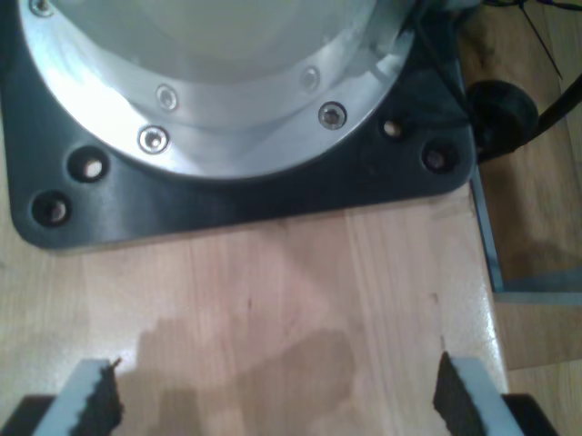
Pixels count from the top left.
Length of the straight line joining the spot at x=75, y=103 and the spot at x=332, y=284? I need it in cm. 9.4 centimeters
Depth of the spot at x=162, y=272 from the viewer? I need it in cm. 17.5 centimeters
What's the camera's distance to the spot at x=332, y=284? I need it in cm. 17.6 centimeters
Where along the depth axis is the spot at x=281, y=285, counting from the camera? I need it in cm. 17.5 centimeters
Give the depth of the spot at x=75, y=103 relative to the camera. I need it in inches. 6.4 inches
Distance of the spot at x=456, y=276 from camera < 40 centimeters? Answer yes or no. yes
